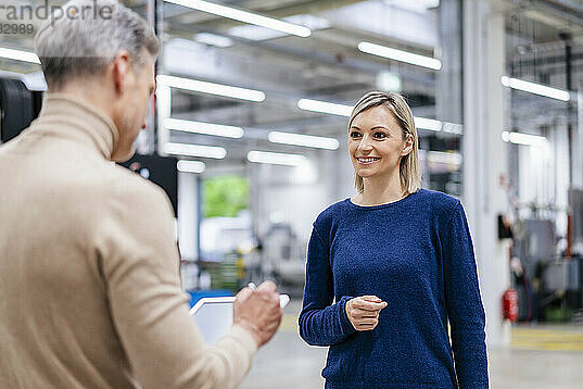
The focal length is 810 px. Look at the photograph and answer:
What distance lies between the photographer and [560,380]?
6.46 meters

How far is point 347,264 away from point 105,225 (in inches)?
40.8

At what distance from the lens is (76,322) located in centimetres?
101

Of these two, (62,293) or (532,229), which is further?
(532,229)

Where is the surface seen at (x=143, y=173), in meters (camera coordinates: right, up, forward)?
(-0.67, 0.10, 3.64)

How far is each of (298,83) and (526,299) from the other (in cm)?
668

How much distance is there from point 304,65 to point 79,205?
41.2 ft

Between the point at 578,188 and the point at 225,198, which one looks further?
the point at 225,198

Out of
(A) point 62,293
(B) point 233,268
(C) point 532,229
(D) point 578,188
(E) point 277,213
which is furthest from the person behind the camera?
(E) point 277,213

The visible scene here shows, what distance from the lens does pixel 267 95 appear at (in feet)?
45.2

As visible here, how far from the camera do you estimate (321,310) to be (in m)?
2.01

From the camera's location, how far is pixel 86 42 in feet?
3.53

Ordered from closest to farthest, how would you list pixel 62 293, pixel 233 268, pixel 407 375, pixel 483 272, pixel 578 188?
1. pixel 62 293
2. pixel 407 375
3. pixel 578 188
4. pixel 483 272
5. pixel 233 268

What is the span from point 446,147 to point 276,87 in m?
7.61

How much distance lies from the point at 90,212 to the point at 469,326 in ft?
3.72

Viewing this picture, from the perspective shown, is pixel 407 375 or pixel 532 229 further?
pixel 532 229

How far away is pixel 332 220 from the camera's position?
2037 mm

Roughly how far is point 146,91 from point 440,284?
1000mm

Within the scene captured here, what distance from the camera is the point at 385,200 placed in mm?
1992

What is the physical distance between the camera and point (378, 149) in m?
1.99

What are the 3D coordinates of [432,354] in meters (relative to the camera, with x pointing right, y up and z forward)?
(0.32, -0.37, 1.86)

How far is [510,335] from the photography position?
944 cm

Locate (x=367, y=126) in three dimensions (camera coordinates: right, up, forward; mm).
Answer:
(189, 169, 2011)
